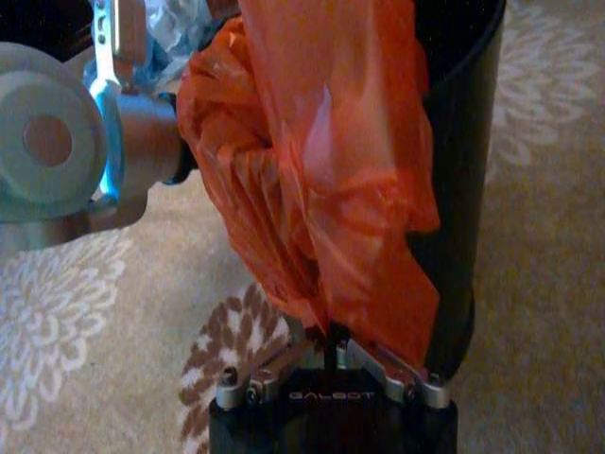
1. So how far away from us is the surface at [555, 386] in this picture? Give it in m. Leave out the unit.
0.292
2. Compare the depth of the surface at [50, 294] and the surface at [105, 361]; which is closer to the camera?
surface at [105, 361]
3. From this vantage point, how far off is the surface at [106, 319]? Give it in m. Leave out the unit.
0.495
